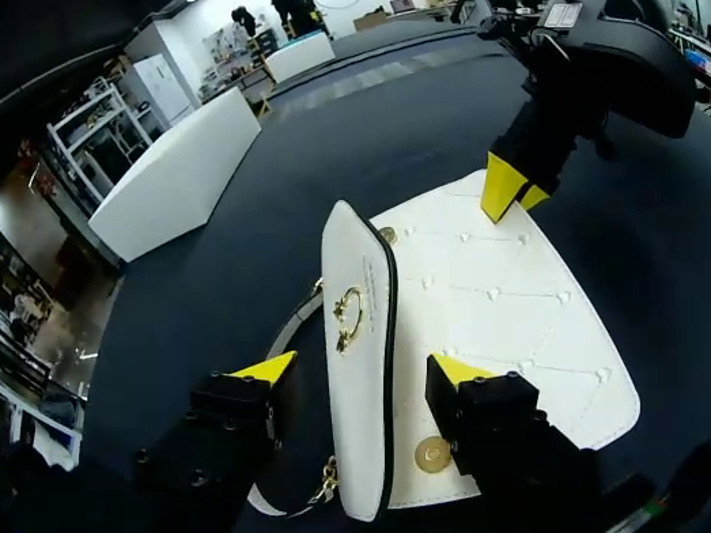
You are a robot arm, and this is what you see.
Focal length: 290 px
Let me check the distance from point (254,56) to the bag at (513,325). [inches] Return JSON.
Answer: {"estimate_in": 212.3}
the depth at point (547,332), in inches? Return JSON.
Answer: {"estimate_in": 4.6}
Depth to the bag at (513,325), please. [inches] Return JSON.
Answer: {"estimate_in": 5.0}
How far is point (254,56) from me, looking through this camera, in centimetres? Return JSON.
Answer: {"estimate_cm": 372.4}
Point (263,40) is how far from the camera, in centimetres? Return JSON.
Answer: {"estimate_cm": 349.6}
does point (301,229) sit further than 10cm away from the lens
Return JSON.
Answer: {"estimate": true}
